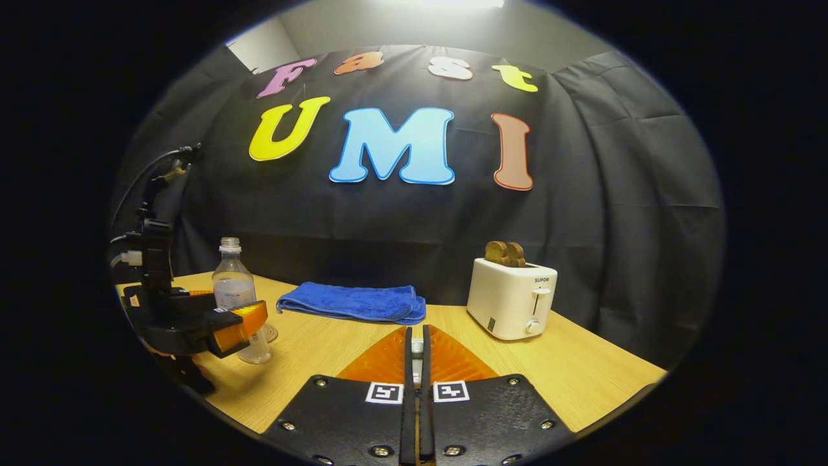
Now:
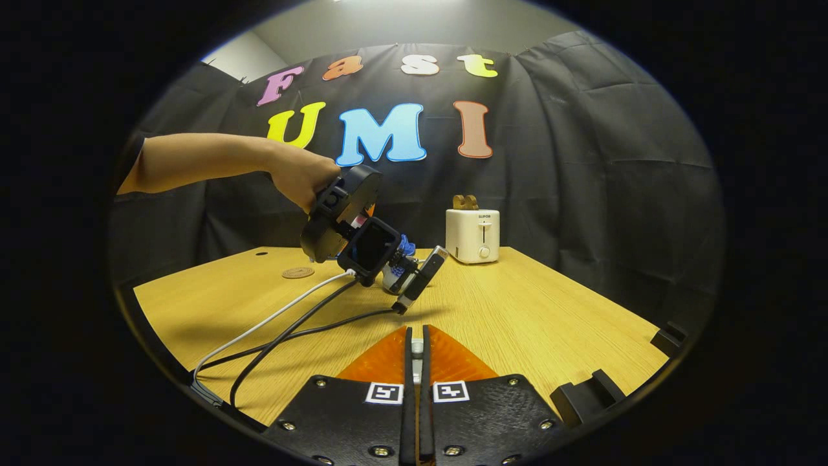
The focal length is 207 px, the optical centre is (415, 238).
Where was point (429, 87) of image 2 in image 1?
[460, 93]
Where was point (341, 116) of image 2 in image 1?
[347, 115]
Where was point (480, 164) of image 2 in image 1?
[518, 198]
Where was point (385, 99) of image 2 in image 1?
[405, 100]
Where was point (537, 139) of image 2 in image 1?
[583, 171]
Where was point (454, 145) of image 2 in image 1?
[489, 169]
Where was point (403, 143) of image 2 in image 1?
[424, 158]
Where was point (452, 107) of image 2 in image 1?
[489, 119]
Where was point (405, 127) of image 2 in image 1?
[428, 138]
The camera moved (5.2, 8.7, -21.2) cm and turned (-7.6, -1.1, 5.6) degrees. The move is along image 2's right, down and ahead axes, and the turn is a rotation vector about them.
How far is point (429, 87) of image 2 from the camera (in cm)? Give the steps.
Match in image 1: (460, 93)
Lens distortion: too large to triangulate
Depth ≈ 68.3 cm
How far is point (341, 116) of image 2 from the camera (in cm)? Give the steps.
Match in image 1: (347, 115)
Lens distortion: too large to triangulate
Depth ≈ 69.4 cm
